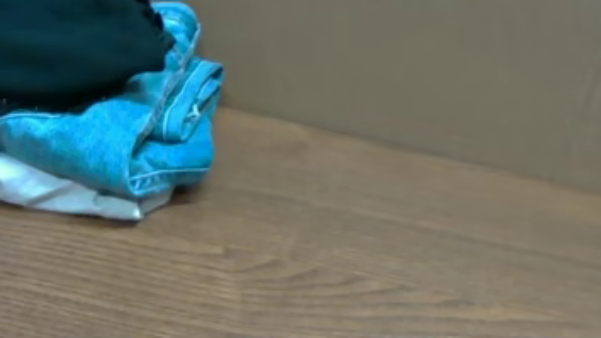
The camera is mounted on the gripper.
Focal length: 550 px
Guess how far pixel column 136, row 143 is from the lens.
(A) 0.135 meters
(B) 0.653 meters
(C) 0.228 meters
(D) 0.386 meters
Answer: (D) 0.386 meters
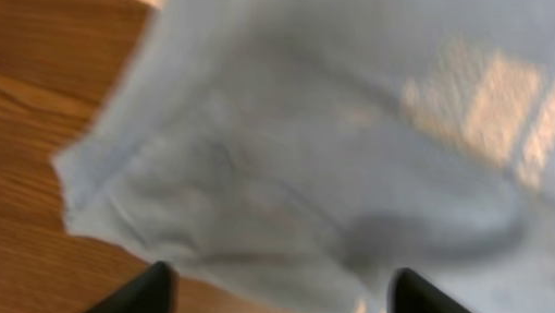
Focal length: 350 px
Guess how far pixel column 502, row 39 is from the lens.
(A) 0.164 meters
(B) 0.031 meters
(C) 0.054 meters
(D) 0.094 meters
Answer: (A) 0.164 meters
